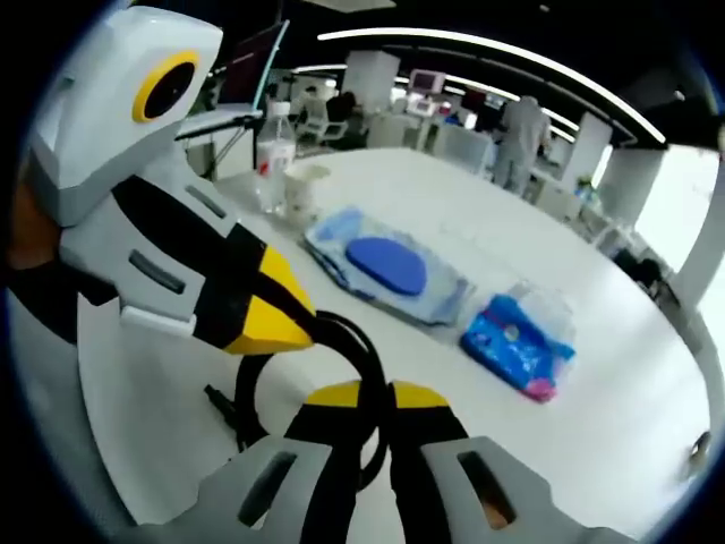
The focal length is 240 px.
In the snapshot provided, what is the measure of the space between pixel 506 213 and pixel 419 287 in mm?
481

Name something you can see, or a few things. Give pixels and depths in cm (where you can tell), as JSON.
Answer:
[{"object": "paper cup", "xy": [305, 187], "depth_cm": 28.4}, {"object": "small blue packet", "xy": [519, 341], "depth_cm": 22.2}, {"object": "clear plastic bottle", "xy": [272, 159]}, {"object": "cable", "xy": [365, 342]}, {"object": "blue oval lid", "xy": [391, 272], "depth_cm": 27.7}]

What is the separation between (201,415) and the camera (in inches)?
5.05

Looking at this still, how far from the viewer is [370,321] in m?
0.24

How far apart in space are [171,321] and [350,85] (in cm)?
605.3

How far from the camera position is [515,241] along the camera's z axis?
45.0 centimetres

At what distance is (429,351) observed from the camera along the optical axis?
8.66 inches

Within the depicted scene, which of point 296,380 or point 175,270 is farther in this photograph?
point 296,380

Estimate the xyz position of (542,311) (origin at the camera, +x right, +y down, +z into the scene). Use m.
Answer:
(0.189, 0.039, 0.220)

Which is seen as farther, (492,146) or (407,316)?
(492,146)

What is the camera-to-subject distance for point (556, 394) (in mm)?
191

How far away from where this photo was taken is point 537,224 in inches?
23.15

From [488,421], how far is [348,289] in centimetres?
19.9

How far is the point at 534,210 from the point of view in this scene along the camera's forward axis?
2.316 ft

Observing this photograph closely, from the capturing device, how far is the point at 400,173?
62.5cm

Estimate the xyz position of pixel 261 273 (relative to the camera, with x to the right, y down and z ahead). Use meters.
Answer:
(-0.055, -0.001, 0.107)

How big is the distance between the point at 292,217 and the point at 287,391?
0.778ft

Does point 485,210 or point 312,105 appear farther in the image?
point 312,105
